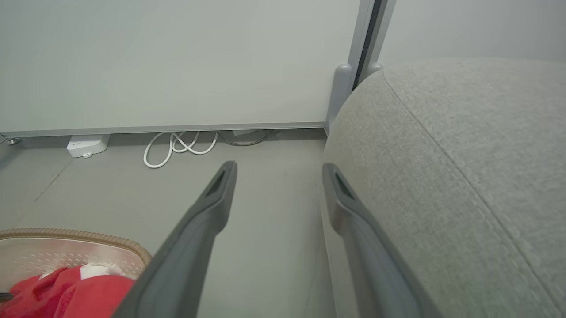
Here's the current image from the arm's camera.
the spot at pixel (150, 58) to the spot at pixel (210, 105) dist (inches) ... 6.2
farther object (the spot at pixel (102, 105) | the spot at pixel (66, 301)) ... spot at pixel (102, 105)
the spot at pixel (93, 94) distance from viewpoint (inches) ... 19.6
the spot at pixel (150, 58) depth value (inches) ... 17.9
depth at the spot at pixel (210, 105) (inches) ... 21.4
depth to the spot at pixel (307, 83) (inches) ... 20.7
